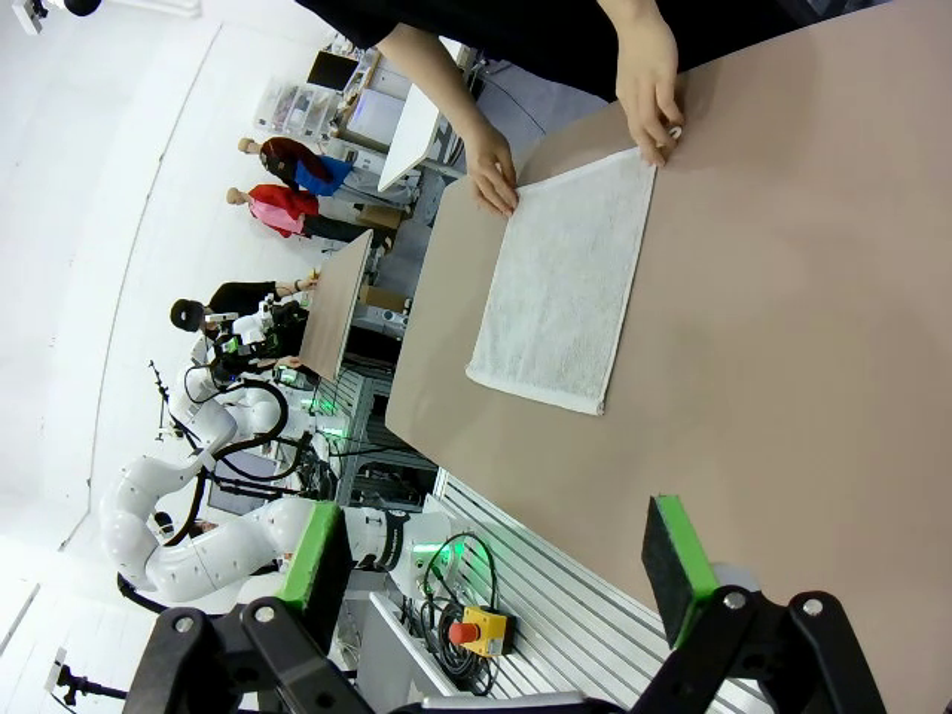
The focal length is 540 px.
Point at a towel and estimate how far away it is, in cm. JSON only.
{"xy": [565, 289], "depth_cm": 70.5}
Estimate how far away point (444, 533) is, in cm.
108.3
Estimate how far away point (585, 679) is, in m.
0.667
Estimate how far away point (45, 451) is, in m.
3.695
